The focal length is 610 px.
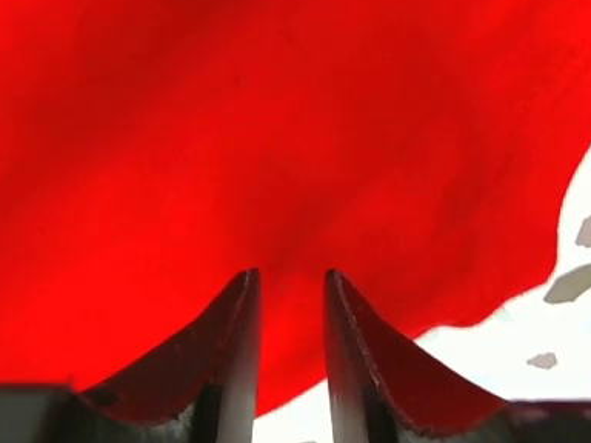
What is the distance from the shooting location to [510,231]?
178mm

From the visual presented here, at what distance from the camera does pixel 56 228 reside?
0.170 m

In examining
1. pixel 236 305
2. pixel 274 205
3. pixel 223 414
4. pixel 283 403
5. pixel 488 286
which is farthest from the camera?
pixel 283 403

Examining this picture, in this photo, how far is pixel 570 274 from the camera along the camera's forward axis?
0.191 m

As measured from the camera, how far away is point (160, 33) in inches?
5.58

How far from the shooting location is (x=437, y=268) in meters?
0.184

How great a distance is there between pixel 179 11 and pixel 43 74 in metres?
0.037

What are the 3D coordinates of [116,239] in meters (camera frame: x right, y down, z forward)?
(-0.051, 0.005, 0.173)

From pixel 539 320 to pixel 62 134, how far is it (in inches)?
6.25

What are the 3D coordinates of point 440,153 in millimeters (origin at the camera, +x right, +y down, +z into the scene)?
(39, -18, 162)

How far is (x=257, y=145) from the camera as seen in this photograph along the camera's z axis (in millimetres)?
159

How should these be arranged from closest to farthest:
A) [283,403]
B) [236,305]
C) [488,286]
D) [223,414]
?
1. [223,414]
2. [236,305]
3. [488,286]
4. [283,403]

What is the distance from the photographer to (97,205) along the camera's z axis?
16.7 centimetres

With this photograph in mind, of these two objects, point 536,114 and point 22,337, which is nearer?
point 536,114

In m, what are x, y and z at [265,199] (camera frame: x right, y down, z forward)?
(-0.008, -0.006, 0.168)

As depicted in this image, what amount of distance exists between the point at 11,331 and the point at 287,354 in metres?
0.087

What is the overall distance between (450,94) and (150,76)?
0.247ft

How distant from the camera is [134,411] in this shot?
0.066 m

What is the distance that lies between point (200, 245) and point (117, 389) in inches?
3.98

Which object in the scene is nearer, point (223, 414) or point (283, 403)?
point (223, 414)

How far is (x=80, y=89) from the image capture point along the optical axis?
148mm

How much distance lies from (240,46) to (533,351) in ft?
0.474

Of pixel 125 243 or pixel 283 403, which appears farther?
pixel 283 403
